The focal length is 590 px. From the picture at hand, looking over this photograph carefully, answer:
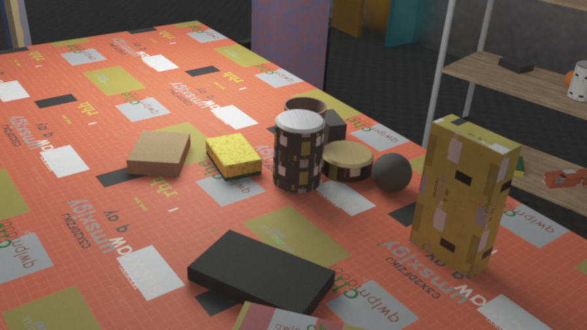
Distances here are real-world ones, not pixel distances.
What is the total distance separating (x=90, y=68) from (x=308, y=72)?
3.190 ft

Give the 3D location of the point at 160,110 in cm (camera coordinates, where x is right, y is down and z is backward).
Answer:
(-24.8, -10.1, -111.2)

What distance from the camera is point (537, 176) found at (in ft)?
6.55

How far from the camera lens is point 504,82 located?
191.1 cm

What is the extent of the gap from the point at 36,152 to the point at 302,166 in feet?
1.44

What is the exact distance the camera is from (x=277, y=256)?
2.402 feet

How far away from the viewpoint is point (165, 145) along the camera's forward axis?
95.1 centimetres

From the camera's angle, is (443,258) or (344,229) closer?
(443,258)

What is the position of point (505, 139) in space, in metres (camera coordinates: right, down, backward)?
(0.245, -0.029, -0.685)

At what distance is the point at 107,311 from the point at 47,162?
363mm

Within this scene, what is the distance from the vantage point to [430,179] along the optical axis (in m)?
0.75

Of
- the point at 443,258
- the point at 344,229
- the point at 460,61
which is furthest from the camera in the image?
the point at 460,61

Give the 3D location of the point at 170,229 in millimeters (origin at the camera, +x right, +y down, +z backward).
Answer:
(-166, 87, -802)

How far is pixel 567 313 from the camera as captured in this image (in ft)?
2.31

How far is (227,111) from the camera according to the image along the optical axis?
1125 mm

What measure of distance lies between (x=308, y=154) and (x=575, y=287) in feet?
1.28

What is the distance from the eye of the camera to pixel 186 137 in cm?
97.7

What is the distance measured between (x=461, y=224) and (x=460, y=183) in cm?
5.5

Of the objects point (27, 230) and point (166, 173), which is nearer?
point (27, 230)

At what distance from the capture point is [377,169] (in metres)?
0.89

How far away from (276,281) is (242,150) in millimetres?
302

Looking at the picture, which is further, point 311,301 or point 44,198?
point 44,198

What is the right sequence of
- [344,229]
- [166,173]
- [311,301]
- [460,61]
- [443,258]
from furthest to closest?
[460,61] → [166,173] → [344,229] → [443,258] → [311,301]
